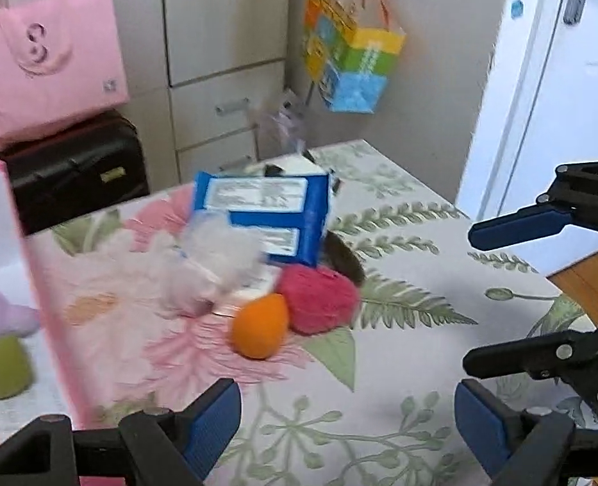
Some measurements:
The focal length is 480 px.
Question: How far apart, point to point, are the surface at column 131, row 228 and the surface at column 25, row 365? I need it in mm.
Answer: 189 mm.

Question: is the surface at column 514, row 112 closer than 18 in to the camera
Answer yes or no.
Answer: No.

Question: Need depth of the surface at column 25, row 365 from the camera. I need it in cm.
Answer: 30.0 cm.

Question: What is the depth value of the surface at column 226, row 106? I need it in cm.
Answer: 124.2 cm.

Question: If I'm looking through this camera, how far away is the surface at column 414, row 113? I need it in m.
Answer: 0.920 m.

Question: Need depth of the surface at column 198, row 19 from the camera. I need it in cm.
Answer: 103.9 cm.

